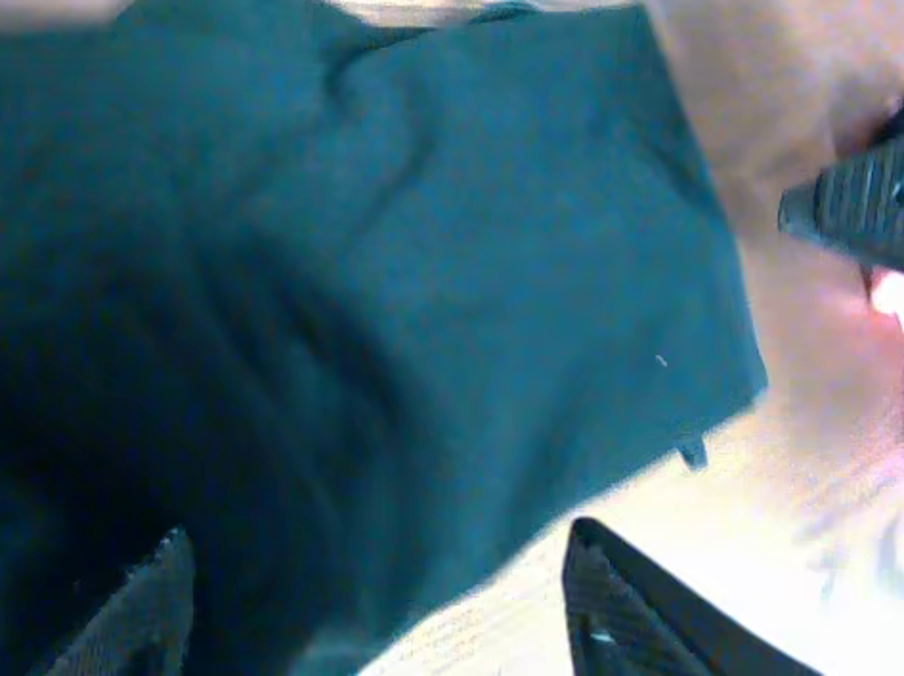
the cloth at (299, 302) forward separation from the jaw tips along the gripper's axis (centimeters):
8
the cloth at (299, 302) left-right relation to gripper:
left
